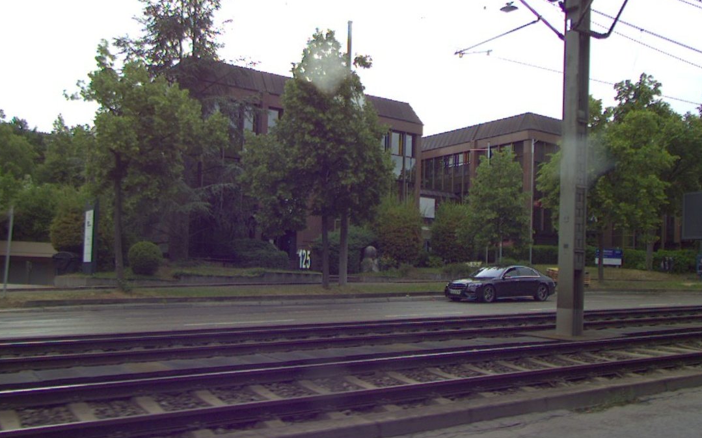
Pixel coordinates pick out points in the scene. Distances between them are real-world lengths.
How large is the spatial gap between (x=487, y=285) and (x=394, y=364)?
61.0 feet

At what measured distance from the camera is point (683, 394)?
708cm

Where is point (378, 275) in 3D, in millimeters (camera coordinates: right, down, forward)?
(1319, 2805, 33211)

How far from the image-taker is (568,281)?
12198mm

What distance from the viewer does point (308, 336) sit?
32.6 ft

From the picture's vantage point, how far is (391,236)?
35473 millimetres

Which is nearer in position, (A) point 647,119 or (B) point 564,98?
(B) point 564,98

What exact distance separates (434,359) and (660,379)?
2.66m

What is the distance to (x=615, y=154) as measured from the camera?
35601 mm

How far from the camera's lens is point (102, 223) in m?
27.0

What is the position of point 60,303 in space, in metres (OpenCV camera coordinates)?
(-8.84, 2.47, 18.53)

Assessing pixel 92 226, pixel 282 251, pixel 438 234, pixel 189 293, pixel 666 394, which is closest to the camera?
pixel 666 394

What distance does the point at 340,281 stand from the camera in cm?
2680

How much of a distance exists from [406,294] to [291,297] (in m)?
5.59

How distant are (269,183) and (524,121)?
3085 cm

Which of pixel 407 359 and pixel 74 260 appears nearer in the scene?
pixel 407 359

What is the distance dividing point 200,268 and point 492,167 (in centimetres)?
1519

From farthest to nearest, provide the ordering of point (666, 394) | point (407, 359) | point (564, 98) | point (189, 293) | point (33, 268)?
1. point (33, 268)
2. point (189, 293)
3. point (564, 98)
4. point (407, 359)
5. point (666, 394)

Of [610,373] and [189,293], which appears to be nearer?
[610,373]

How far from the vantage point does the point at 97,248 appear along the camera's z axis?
1069 inches

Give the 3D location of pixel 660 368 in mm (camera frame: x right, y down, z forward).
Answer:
(3551, 1676, 7845)

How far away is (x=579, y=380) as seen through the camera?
6.88 metres

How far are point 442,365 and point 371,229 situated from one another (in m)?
27.4
